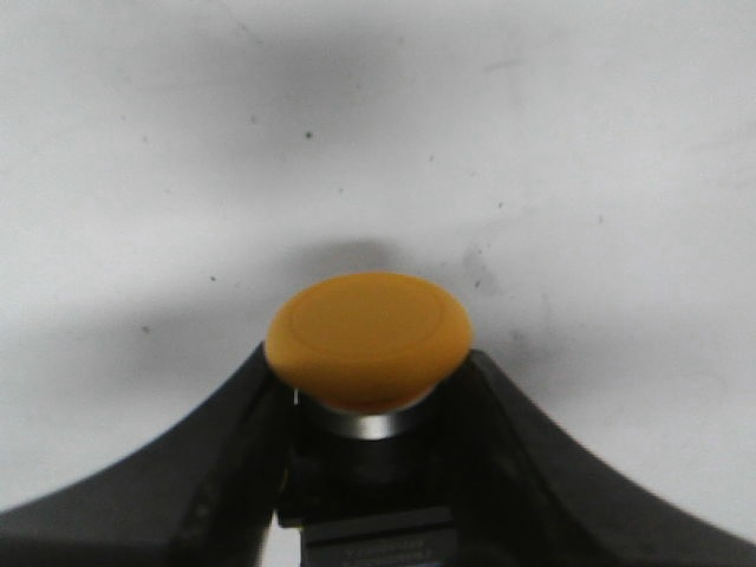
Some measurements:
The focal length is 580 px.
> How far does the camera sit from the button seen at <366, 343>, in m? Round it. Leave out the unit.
0.10
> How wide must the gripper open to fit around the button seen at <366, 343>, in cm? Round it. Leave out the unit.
4
